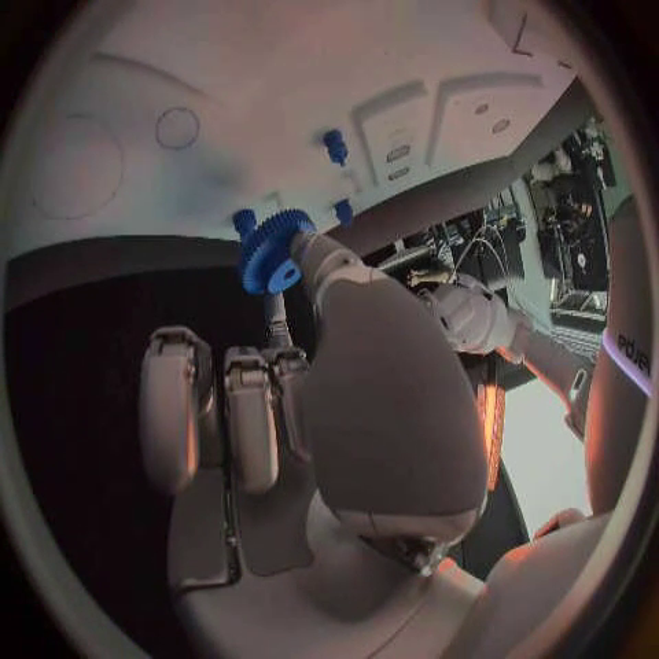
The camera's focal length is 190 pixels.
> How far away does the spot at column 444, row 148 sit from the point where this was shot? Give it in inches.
5.3
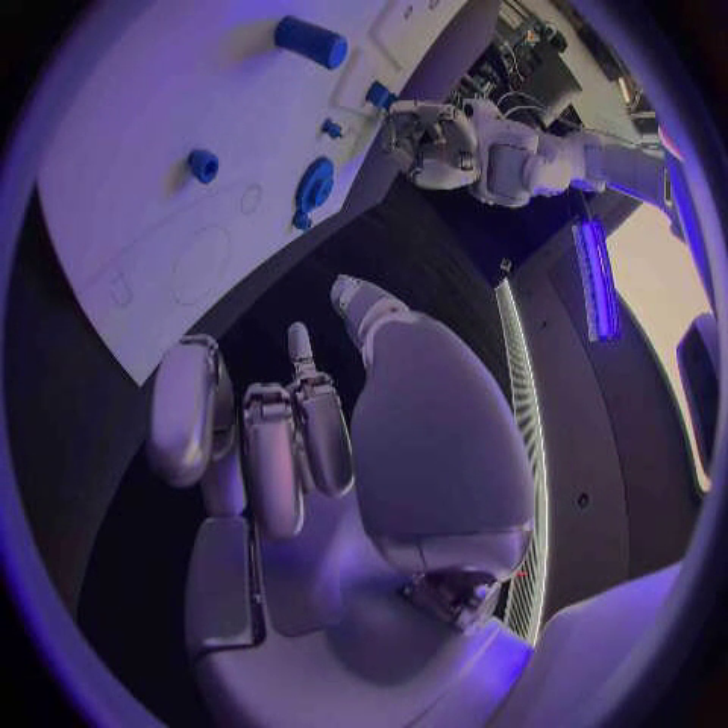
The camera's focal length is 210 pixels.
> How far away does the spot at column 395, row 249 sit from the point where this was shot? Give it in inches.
50.8
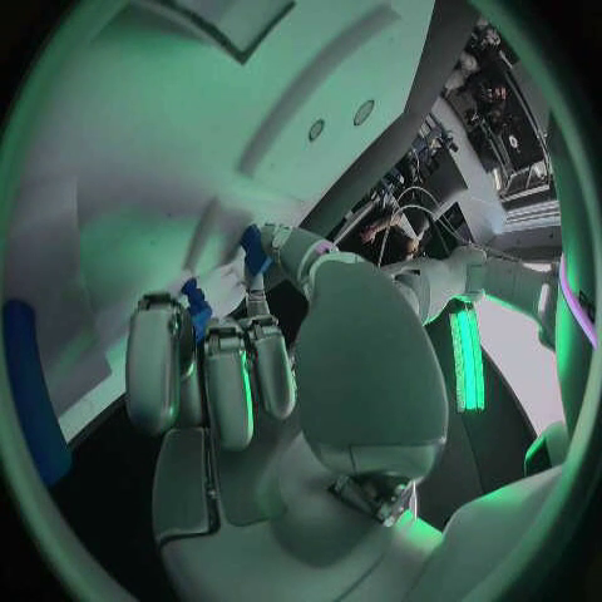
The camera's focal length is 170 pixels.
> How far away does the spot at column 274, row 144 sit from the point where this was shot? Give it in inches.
2.9
